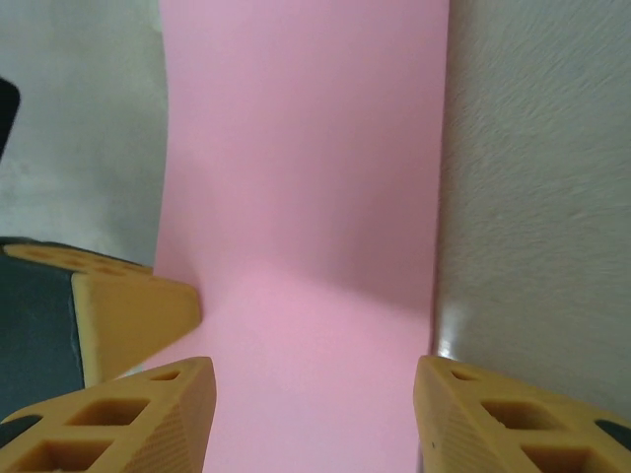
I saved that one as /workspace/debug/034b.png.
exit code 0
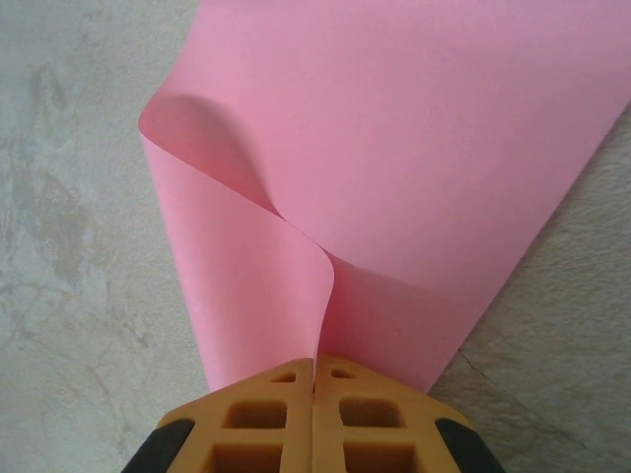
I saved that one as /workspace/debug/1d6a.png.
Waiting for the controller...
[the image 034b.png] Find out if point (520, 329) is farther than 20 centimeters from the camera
no

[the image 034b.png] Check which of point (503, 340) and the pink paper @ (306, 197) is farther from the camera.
the pink paper @ (306, 197)

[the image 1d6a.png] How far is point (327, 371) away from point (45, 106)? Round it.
16 centimeters

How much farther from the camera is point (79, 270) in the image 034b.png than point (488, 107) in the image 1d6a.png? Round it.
5 centimeters

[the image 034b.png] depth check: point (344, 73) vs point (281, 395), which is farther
point (281, 395)

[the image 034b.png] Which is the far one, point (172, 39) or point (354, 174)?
point (172, 39)

